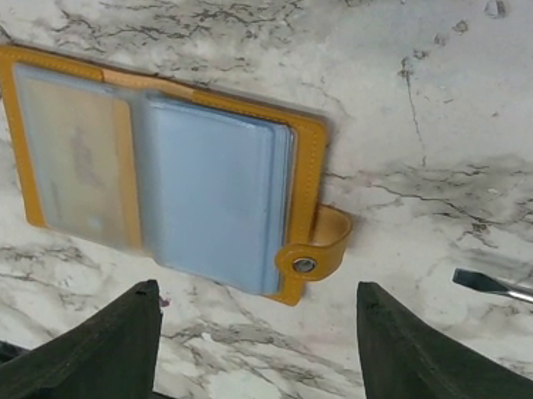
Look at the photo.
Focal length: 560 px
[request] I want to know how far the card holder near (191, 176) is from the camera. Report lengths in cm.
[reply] 25
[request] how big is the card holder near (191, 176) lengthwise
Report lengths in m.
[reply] 0.17
